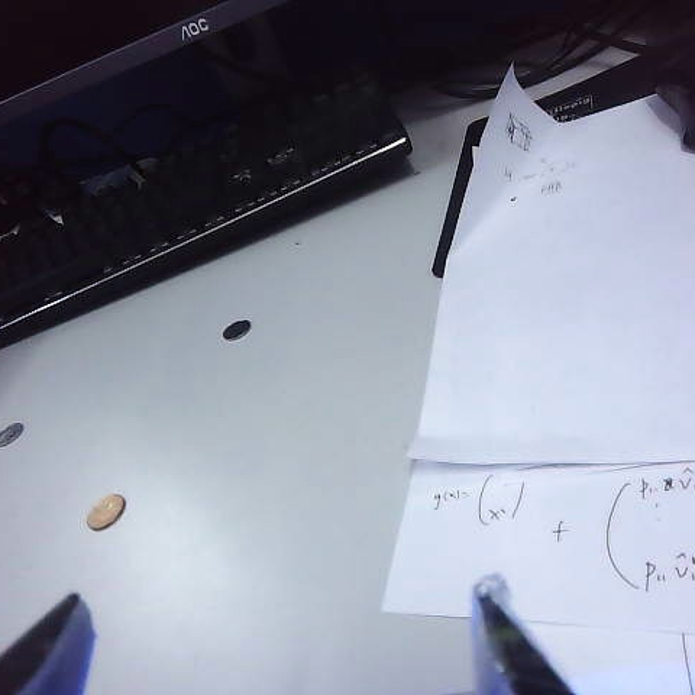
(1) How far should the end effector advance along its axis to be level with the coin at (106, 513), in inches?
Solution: 7 in
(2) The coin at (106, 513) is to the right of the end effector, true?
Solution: no
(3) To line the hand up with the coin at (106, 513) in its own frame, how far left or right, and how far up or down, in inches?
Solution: left by 4 in, down by 6 in
